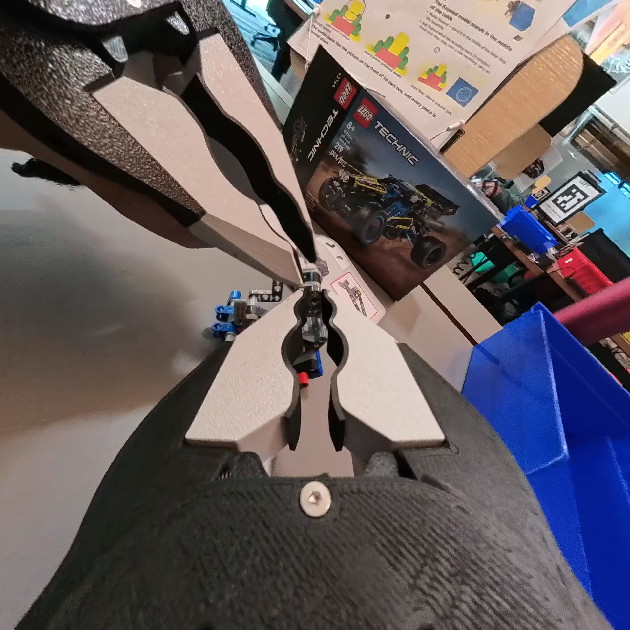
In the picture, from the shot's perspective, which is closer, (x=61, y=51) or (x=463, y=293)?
(x=61, y=51)

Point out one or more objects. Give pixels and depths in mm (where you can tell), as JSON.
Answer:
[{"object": "assembly", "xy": [311, 327]}, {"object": "poster", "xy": [426, 41], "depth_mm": 346}]

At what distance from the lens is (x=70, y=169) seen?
8.2 cm

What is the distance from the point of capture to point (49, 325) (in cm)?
14.1

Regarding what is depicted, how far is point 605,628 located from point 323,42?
56.1 cm

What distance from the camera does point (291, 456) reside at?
0.563 feet

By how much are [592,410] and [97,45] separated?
1.831ft

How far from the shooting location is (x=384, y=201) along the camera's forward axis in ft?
0.99

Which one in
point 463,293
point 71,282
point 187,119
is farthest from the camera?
point 463,293

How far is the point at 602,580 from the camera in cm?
24.8

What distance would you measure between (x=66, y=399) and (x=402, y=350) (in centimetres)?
15.8

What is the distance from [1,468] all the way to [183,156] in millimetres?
143

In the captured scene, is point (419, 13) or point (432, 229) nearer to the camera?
point (432, 229)

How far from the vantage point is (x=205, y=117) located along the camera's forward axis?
109 millimetres

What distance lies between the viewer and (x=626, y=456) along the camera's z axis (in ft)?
1.06

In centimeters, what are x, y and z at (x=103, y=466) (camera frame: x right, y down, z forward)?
(-9.8, 7.0, 12.3)

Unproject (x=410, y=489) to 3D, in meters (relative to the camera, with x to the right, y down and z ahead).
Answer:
(0.018, 0.034, 0.051)

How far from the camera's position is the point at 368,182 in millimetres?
301
